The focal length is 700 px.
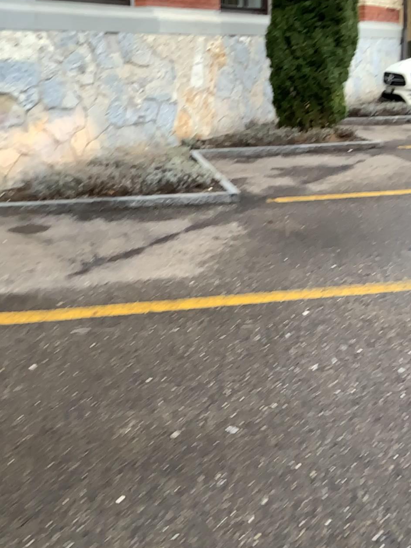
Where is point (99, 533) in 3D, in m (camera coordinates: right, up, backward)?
(-0.31, -0.76, -2.07)

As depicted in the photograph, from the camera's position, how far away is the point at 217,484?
2.30 metres

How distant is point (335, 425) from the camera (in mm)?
2639

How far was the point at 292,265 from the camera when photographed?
438 cm

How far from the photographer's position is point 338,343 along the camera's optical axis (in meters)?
3.29

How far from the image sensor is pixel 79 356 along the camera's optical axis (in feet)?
10.6

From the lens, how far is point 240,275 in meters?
4.24

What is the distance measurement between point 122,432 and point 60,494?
0.40 m

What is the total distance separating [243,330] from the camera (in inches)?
137

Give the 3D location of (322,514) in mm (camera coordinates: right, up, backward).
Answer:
(349, -723, -2163)

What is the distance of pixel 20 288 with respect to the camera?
13.3ft

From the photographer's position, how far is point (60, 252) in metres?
4.66

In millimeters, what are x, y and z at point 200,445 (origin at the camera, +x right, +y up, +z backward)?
(-18, -609, -2517)
